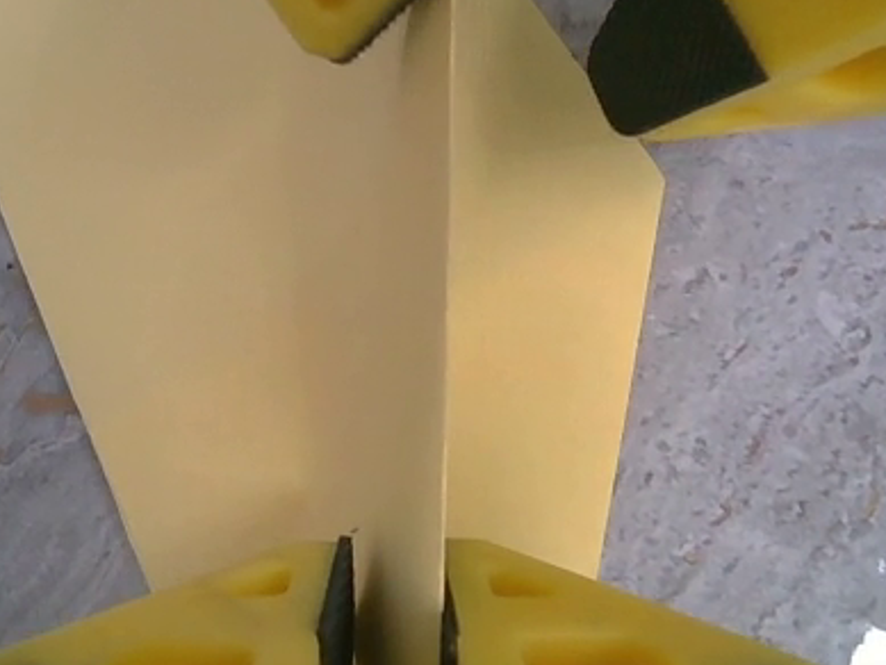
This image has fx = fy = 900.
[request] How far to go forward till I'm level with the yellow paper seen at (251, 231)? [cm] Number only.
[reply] 5.5
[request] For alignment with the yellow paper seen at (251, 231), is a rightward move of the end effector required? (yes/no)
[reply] No
